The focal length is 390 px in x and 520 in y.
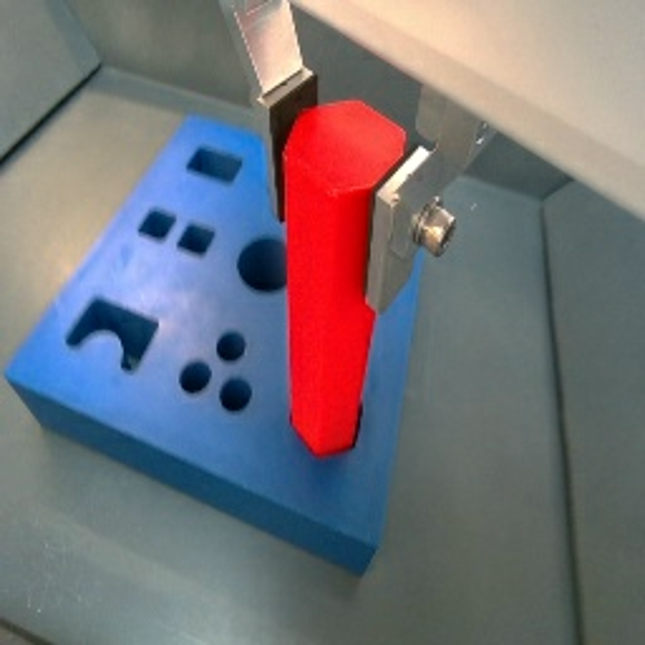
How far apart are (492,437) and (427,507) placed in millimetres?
69

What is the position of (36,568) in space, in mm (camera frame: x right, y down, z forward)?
(-162, 107, 226)

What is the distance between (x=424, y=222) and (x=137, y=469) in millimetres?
225

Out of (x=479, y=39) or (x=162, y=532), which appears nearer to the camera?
(x=479, y=39)

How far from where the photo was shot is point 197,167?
0.350m

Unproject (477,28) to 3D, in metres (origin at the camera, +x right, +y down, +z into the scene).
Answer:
(0.029, -0.039, 0.069)

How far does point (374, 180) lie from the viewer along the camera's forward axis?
0.362ft

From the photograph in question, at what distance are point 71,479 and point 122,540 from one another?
0.048 m

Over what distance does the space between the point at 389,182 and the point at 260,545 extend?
0.194 meters

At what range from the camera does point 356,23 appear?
0.290 ft

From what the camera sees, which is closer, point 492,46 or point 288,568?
point 492,46

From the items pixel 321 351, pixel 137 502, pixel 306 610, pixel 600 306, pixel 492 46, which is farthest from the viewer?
pixel 600 306

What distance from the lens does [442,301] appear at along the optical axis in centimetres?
34.6

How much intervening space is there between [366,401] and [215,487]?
9.5 cm

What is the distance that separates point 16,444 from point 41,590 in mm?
78

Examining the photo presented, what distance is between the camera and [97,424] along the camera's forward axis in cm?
22.3

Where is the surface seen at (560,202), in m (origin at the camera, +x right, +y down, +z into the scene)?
(0.250, -0.091, 0.397)

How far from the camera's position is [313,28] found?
1.333ft

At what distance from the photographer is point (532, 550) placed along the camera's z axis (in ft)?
0.822

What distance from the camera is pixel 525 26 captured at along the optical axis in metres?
0.064

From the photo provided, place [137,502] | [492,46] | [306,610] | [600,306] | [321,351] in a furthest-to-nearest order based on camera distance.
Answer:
[600,306] > [137,502] > [306,610] > [321,351] > [492,46]

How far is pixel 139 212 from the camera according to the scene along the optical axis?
0.981 feet

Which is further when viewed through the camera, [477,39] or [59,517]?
[59,517]
